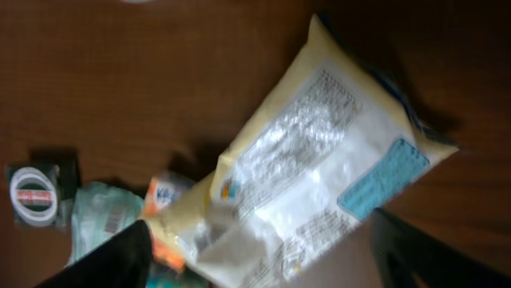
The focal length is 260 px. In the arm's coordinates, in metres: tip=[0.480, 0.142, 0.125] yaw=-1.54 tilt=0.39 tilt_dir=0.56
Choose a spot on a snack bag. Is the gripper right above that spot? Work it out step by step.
Snack bag: pixel (334, 145)
Going straight down, the gripper lands at: (279, 183)
Gap right in the image ≈ 0.034 m
Gap up in the image ≈ 0.028 m
Image right, in the arm's axes = (cos(yaw), sin(yaw)) = (cos(-1.54), sin(-1.54)) = (0.031, -1.000)
Image up, in the arm's axes = (-sin(yaw), cos(yaw)) = (1.000, 0.031)
Move = gap right · image right + gap up · image up = 0.034 · (0.031, -1.000) + 0.028 · (1.000, 0.031) = (0.029, -0.033) m
Target = tip + move = (0.480, 0.142) + (0.029, -0.033) = (0.509, 0.109) m
Length of the move = √(0.029² + (-0.033)²) = 0.044 m
Lined up (within 0.02 m)? 0.044 ≥ 0.02, so no
